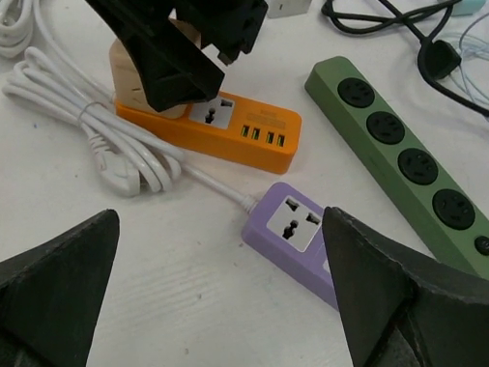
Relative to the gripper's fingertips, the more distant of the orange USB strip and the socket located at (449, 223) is the socket.
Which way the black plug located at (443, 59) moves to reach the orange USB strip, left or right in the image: left.
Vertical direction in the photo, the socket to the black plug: up.
